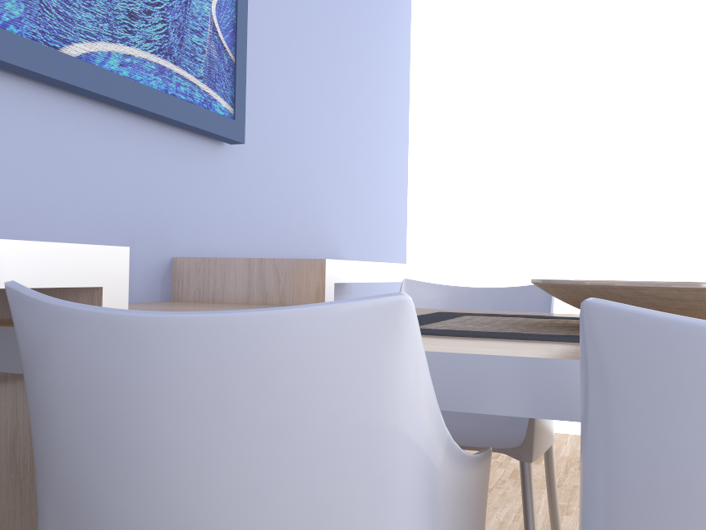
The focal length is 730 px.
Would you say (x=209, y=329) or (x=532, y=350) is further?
(x=532, y=350)

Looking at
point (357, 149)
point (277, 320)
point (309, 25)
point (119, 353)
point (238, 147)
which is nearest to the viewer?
point (277, 320)

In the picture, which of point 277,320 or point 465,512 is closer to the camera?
point 277,320

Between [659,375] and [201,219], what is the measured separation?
5.84 ft

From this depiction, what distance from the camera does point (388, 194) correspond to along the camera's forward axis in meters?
3.75

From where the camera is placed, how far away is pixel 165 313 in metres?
0.62

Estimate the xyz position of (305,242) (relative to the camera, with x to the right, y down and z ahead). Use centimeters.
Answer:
(-18, -9, 282)

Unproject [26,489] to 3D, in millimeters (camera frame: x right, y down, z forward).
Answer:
(-502, 345, 1132)

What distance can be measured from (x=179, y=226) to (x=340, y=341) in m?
1.53

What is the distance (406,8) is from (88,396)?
3.69 metres

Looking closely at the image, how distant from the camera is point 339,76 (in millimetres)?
3111

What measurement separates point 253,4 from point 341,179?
0.93m

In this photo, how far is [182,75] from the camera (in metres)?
1.93

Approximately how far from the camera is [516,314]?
66.2 inches

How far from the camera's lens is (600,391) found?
0.55 meters

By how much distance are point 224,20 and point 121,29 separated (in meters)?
0.47

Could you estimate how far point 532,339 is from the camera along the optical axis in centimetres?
101

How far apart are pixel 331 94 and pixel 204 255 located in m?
1.15

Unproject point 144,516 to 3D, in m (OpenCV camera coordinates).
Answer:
(-0.19, 0.23, 0.66)

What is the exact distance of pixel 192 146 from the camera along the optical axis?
6.89 feet

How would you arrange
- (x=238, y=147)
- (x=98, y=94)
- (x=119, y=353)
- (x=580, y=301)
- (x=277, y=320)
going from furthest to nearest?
(x=238, y=147)
(x=98, y=94)
(x=580, y=301)
(x=119, y=353)
(x=277, y=320)

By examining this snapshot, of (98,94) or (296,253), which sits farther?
(296,253)

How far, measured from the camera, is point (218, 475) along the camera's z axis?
63 cm
